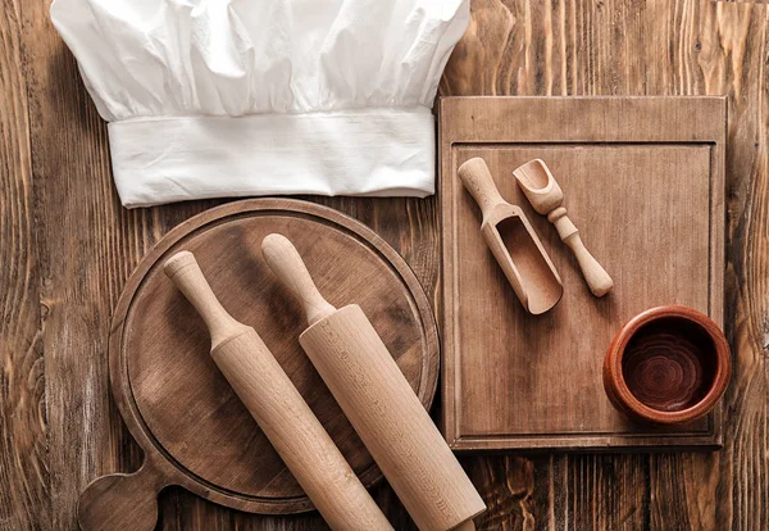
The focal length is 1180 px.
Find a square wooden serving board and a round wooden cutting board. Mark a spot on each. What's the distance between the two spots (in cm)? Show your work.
Square wooden serving board: at (620, 225), depth: about 107.4 cm
Round wooden cutting board: at (253, 296), depth: about 106.4 cm
Offset across the image: about 34.1 cm
Depth offset = 107.4 - 106.4 = 1.0 cm
Total distance = sqrt(offset across the image^2 + depth offset^2) = sqrt(34.1^2 + 1.0^2) = 34.1 cm
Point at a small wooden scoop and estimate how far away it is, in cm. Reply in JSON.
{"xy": [513, 241], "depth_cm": 106.8}
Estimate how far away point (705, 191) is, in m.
1.080
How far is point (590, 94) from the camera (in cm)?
110.1
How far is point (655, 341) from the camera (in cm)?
106.6
